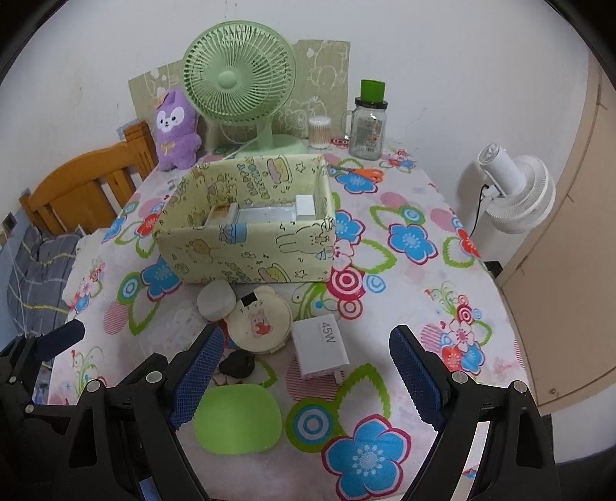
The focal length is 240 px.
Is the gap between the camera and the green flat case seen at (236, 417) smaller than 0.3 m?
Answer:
Yes.
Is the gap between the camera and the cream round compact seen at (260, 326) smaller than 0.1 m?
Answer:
No.
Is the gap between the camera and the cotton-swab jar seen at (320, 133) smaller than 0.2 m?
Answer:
No.
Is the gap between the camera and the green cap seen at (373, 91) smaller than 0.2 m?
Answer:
No.
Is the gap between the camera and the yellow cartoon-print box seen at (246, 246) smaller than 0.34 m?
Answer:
Yes.
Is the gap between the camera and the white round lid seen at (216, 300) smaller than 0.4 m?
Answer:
Yes.
